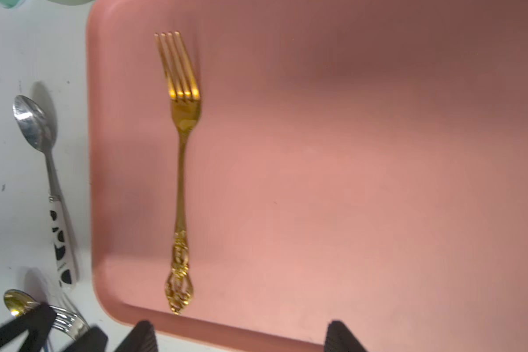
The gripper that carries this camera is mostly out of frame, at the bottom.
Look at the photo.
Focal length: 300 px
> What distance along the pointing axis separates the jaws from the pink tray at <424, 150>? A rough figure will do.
approximately 4 in
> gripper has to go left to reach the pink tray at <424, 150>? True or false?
false
